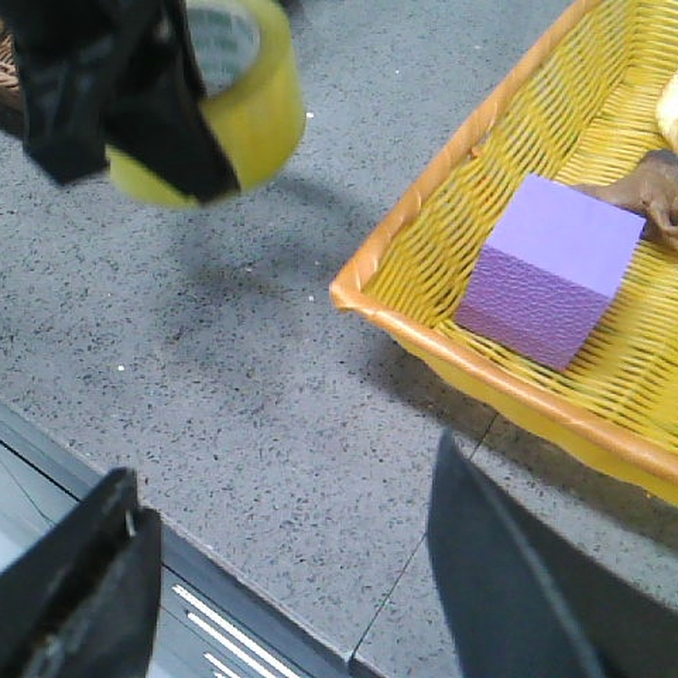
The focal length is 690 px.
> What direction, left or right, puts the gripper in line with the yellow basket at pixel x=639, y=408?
Right.
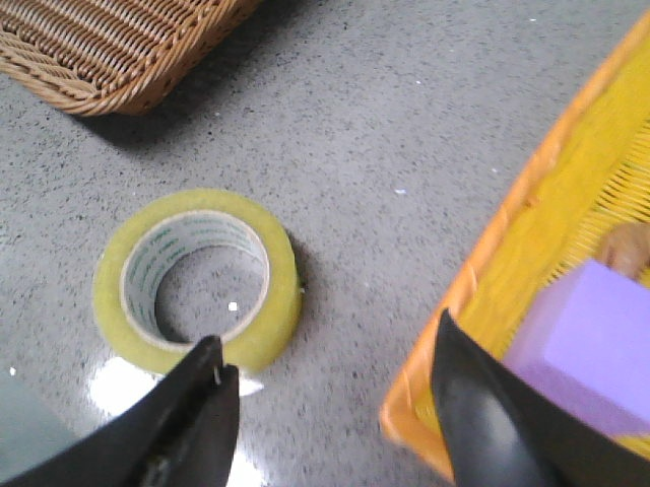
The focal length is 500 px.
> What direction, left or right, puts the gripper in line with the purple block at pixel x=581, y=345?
Right.
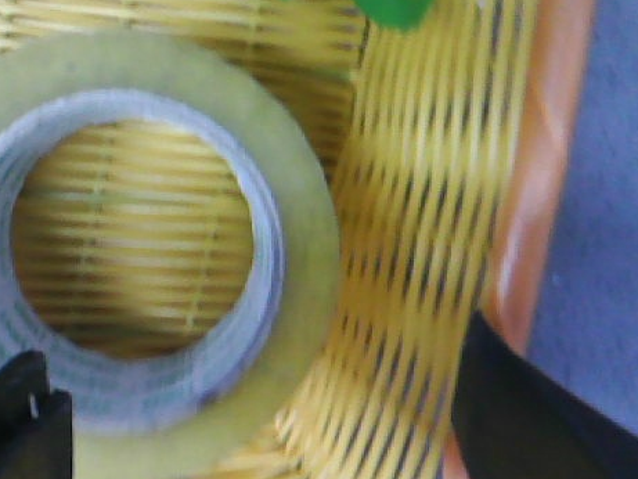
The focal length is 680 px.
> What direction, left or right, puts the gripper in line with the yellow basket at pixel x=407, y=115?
Right.
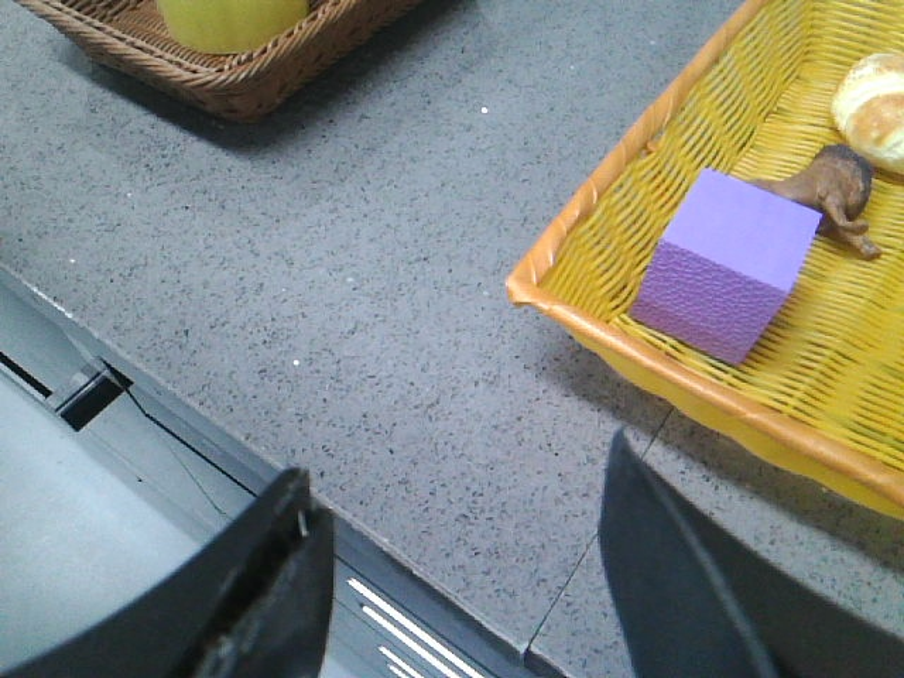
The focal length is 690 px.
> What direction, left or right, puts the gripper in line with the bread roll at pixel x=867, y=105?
Right.
